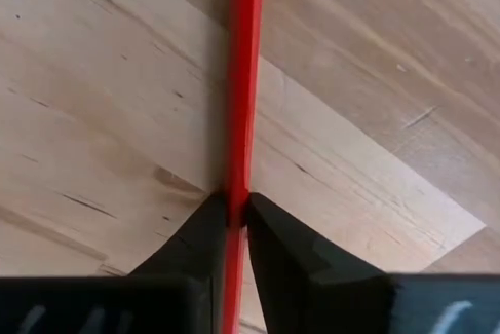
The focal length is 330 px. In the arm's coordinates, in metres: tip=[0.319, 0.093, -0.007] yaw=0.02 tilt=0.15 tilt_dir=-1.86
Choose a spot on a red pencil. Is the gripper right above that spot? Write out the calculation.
Red pencil: at (240, 86)
Spot straight below the gripper: (240, 204)
Error right in the picture ≈ -0.002 m
Error up in the picture ≈ 0.041 m
Picture right, in the arm's axes = (cos(yaw), sin(yaw)) = (cos(0.02), sin(0.02)) = (1.000, 0.020)
Picture up, in the arm's axes = (-sin(yaw), cos(yaw)) = (-0.020, 1.000)
Move = error right * picture right + error up * picture up = -0.002 * (1.000, 0.020) + 0.041 * (-0.020, 1.000) = (-0.003, 0.041) m
Goal = tip + move = (0.319, 0.093) + (-0.003, 0.041) = (0.316, 0.134) m
Length of the move = sqrt((-0.003)^2 + 0.041^2) = 0.041 m
Lined up (within 0.02 m)? 0.041 >= 0.02, so no
